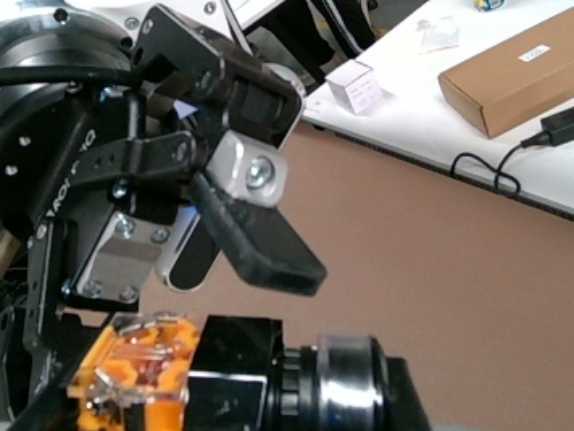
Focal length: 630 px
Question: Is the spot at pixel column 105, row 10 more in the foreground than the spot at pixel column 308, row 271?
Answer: No.

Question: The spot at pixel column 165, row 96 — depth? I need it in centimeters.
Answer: ~23.0 cm.

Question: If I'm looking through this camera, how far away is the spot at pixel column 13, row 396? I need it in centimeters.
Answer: ~30.9 cm.

